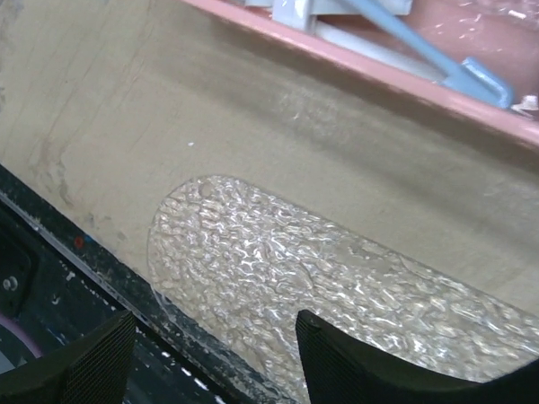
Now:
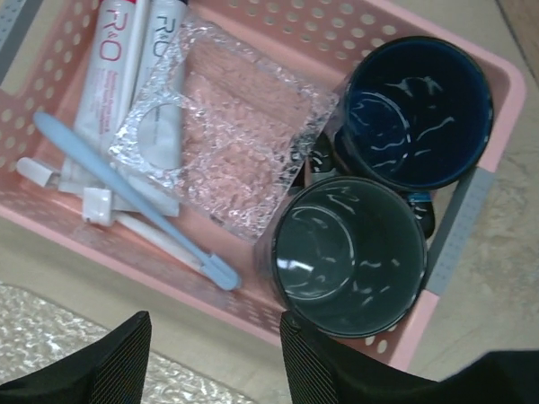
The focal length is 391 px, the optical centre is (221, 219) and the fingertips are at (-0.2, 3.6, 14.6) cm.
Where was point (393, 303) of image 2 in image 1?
out of view
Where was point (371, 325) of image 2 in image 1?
out of view
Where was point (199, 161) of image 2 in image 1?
out of view
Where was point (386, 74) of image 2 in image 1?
out of view
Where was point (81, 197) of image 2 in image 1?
[270, 9]
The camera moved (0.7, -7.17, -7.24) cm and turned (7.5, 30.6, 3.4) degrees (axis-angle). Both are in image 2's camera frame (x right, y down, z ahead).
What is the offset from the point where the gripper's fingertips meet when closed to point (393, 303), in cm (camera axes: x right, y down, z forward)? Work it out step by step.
Match in image 1: out of view, so can't triangulate
Depth by eye ~ 22.2 cm
Right of the camera = (x - centre x) * depth / focal length = (393 - 221) * 22.2 / 391 = 9.8 cm
Down from the camera = (y - centre y) * depth / focal length = (303 - 219) * 22.2 / 391 = 4.8 cm
Offset = (right, down, depth) - fingertips = (9.8, 4.8, 22.2) - (-0.2, 3.6, 14.6) = (10.0, 1.2, 7.6) cm
Is that point where the fingertips would close? no
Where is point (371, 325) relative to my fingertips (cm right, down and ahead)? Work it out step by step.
Match in image 1: out of view, so can't triangulate
Depth by eye ~ 21.8 cm
Right of the camera = (x - centre x) * depth / focal length = (371 - 221) * 21.8 / 391 = 8.4 cm
Down from the camera = (y - centre y) * depth / focal length = (325 - 219) * 21.8 / 391 = 5.9 cm
Offset = (right, down, depth) - fingertips = (8.4, 5.9, 21.8) - (-0.2, 3.6, 14.6) = (8.6, 2.3, 7.2) cm
Is that point where the fingertips would close? no
